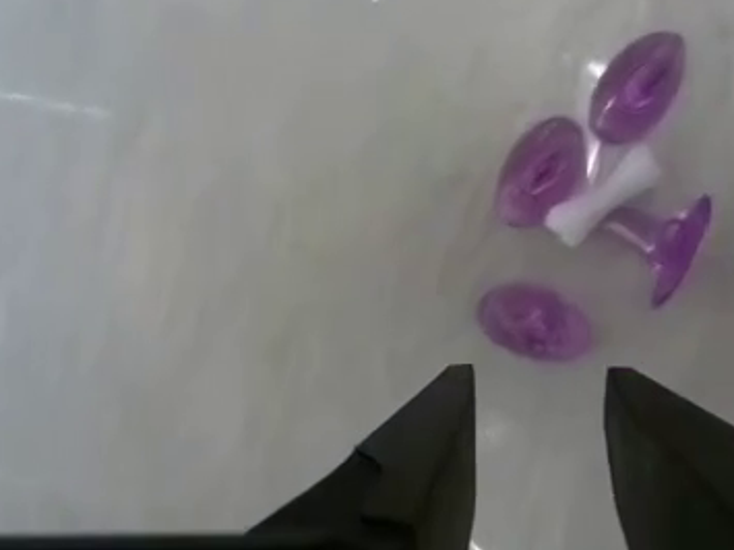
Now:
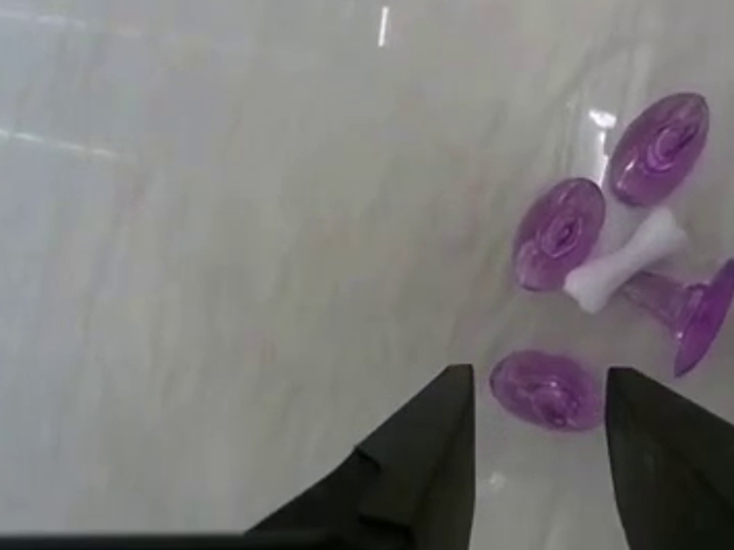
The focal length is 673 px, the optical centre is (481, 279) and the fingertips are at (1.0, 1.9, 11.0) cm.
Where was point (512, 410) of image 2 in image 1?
[499, 341]
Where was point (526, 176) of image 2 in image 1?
[509, 115]
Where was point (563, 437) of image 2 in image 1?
[548, 367]
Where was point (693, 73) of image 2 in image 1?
[674, 13]
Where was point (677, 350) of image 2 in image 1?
[654, 282]
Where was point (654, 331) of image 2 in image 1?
[632, 264]
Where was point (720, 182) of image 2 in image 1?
[699, 119]
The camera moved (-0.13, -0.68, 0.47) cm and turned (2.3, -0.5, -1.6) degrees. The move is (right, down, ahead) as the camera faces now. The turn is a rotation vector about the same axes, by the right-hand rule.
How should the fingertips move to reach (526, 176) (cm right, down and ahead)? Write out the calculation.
Same point in image 1: (509, 115)
Lens distortion: small
Without the rotation = (509, 115) rotated by (-2.3, 0.5, 1.6) degrees = (519, 144)
Shift in y = 144 - 176 = -32 px
Pixels from centre = 144 - 279 = -135 px
Depth = (focal length * move down - pixels from centre * move ahead) / shift = (673 * (-0.68) - (-135) * 0.47) / (-32) = (-457.64 - (-63.45)) / (-32) = -394.19 / (-32) = 12.3 cm
Right of the camera = (x - centre x) * depth / focal length = (526 - 481) * 12.3 / 673 = 0.8 cm
Down from the camera = (y - centre y) * depth / focal length = (176 - 279) * 12.3 / 673 = -1.9 cm
Offset = (right, down, depth) - fingertips = (0.8, -1.9, 12.3) - (1.0, 1.9, 11.0) = (-0.2, -3.8, 1.3) cm
Would the fingertips close on that exact spot? no
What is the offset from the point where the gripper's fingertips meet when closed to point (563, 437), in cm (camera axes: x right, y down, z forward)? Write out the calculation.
Same point in image 1: (548, 367)
Lens distortion: small
Without the rotation = (548, 367) rotated by (-2.3, 0.5, 1.6) degrees = (551, 397)
Shift in y = 397 - 437 = -40 px
Pixels from centre = 397 - 279 = 118 px
Depth = (focal length * move down - pixels from centre * move ahead) / shift = (673 * (-0.68) - 118 * 0.47) / (-40) = (-457.64 - 55.46) / (-40) = -513.1 / (-40) = 12.8 cm
Right of the camera = (x - centre x) * depth / focal length = (563 - 481) * 12.8 / 673 = 1.6 cm
Down from the camera = (y - centre y) * depth / focal length = (437 - 279) * 12.8 / 673 = 3.0 cm
Offset = (right, down, depth) - fingertips = (1.6, 3.0, 12.8) - (1.0, 1.9, 11.0) = (0.6, 1.1, 1.8) cm
Would the fingertips close on that exact spot? maybe
